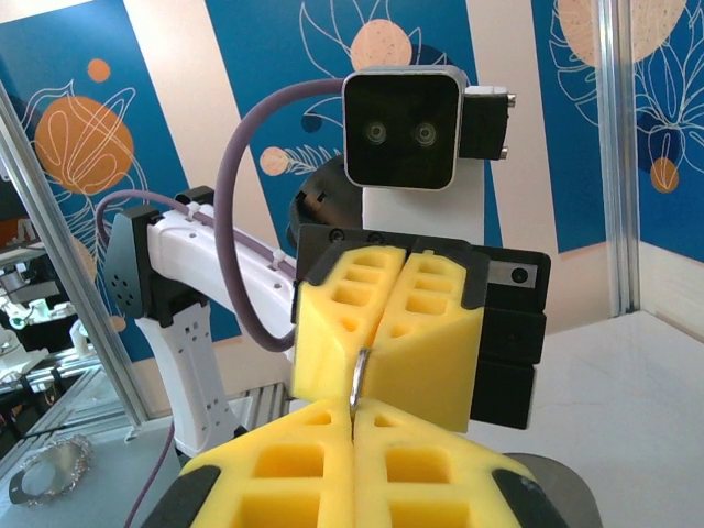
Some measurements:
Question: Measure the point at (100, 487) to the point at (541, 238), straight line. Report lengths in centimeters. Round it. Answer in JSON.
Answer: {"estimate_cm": 90}

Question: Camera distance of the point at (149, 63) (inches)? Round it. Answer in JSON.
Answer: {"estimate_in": 28}

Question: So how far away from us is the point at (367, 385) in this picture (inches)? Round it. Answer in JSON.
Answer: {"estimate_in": 4}

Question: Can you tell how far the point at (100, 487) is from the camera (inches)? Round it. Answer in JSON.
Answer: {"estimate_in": 28}

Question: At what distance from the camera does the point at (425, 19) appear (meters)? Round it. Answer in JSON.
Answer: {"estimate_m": 0.71}

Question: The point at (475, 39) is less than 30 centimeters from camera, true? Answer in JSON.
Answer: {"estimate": false}

